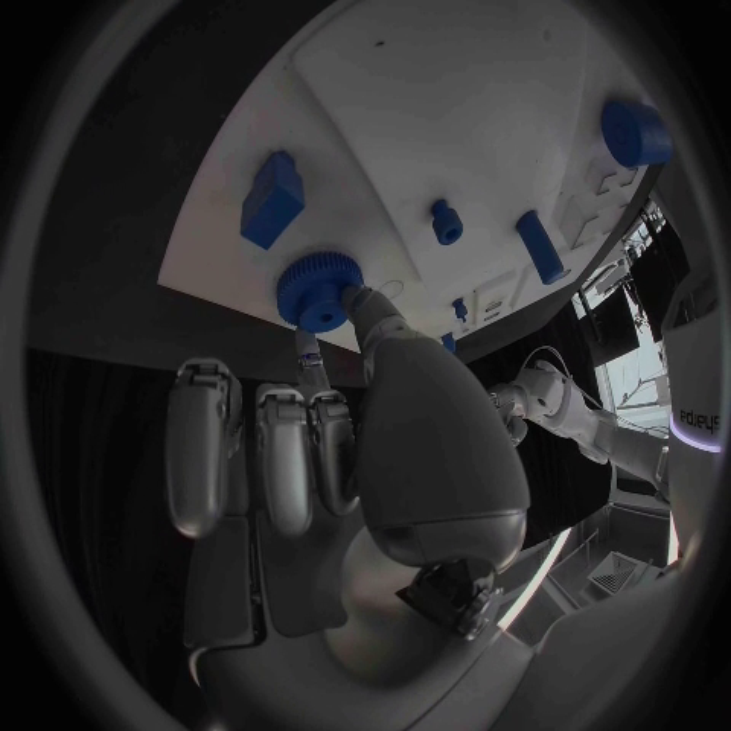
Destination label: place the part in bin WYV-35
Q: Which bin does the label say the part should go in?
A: Bin WYV-35
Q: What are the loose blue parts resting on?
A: The loose blue parts are resting on a white tabletop.
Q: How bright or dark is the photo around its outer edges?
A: Very dark
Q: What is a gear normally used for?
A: A gear is used to pass turning motion from one part of a machine to another.
Q: How far away from the viewer does the blue block at pixel [273, 200] sit?
A: ~5.1 cm
